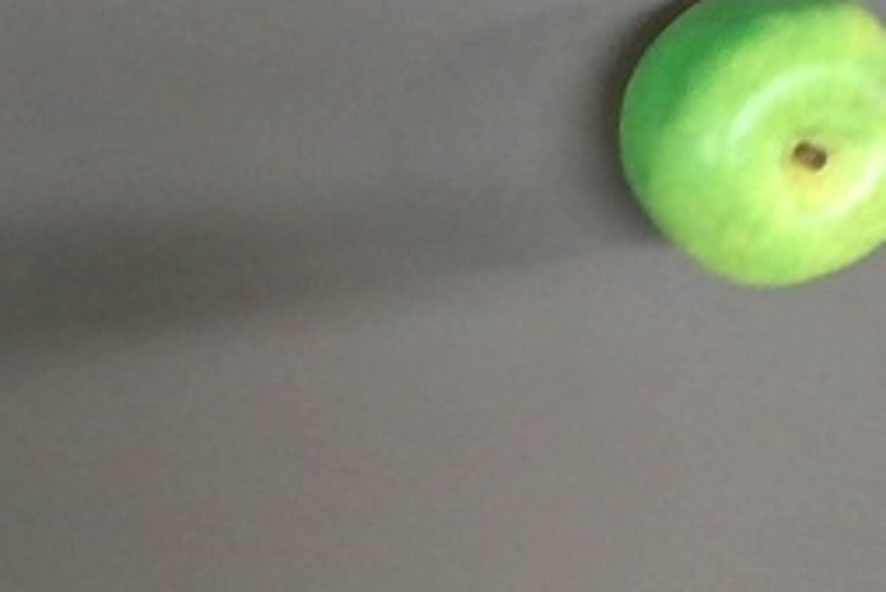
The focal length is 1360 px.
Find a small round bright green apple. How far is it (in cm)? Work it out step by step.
Position in the image: (775, 127)
Endpoints: (668, 24), (884, 240)
Span in the image = sqrt((884 - 668)^2 + (240 - 24)^2) = 305 px
Actual span ≈ 8.1 cm
Distance = focal length * actual span / span in the image = 1360 * 8.1 / 305 = 36.1 cm
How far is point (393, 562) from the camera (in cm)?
45.7
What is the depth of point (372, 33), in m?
0.391
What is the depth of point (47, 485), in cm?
43.3
